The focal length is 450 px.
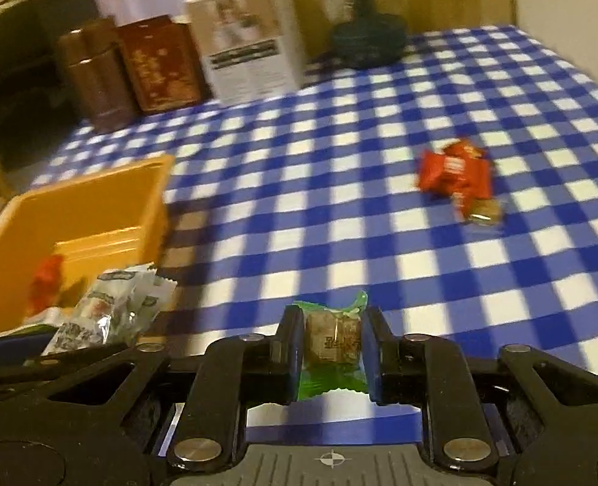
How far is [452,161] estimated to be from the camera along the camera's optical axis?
38.6 cm

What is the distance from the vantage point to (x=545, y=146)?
0.412 meters

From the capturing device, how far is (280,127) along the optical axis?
590 mm

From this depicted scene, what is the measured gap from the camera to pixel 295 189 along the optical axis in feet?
1.538

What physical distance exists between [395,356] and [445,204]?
0.317 m

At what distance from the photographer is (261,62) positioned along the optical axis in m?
0.643

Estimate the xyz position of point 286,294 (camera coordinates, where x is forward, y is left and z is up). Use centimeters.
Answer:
(35.7, 1.0, -4.0)

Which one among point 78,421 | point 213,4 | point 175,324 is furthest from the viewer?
point 213,4

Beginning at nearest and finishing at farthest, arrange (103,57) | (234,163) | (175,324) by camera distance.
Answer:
(175,324)
(234,163)
(103,57)

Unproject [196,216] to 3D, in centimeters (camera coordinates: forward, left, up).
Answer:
(48.0, 10.9, 2.7)

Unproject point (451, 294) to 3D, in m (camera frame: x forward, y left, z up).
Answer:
(0.313, -0.108, -0.038)

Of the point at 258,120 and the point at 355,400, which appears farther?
the point at 258,120

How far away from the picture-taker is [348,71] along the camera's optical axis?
68.2 centimetres

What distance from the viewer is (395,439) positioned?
0.243 metres

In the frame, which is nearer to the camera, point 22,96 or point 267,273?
point 267,273

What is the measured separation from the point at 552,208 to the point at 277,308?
243mm

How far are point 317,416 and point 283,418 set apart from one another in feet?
0.071

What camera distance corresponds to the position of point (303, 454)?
2.36 inches

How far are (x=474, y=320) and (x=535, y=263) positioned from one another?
71 millimetres

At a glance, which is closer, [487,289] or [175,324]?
[487,289]

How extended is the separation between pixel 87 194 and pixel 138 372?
452 mm

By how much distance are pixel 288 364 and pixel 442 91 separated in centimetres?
55.1

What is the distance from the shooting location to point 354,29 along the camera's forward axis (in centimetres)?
63.9
